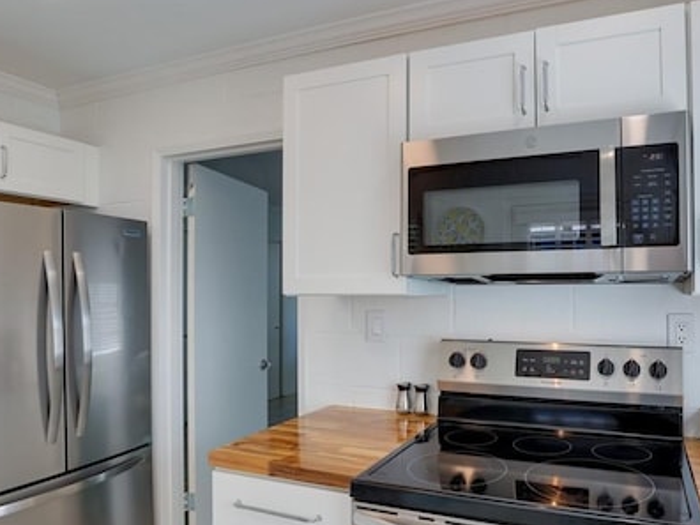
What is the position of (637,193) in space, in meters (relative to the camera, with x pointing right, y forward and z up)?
(0.73, 1.22, 0.18)

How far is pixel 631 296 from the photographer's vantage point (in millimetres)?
1566

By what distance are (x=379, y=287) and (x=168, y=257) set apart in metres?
1.41

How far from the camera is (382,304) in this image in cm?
205

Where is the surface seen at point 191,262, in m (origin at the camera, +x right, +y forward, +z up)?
(-0.78, 2.78, 0.00)

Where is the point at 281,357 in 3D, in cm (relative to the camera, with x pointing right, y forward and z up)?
(-75, 616, -112)

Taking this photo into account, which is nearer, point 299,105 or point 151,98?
point 299,105

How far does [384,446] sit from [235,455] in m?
0.43

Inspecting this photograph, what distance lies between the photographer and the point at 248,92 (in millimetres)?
2439

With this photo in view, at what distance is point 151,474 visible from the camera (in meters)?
2.62

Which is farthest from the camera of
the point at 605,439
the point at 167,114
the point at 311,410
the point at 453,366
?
the point at 167,114

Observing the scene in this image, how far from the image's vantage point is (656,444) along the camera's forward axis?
4.58ft

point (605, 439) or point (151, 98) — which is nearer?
point (605, 439)

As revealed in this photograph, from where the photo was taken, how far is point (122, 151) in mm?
2834

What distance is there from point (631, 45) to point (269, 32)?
1462 mm

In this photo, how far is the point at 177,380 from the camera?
106 inches

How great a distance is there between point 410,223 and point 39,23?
5.76 feet

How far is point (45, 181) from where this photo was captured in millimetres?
2667

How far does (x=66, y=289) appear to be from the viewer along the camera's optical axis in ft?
7.46

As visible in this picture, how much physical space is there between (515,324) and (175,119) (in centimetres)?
190

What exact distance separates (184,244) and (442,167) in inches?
67.0

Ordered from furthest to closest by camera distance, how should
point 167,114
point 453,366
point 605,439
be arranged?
point 167,114, point 453,366, point 605,439

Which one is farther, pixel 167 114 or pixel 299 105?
pixel 167 114
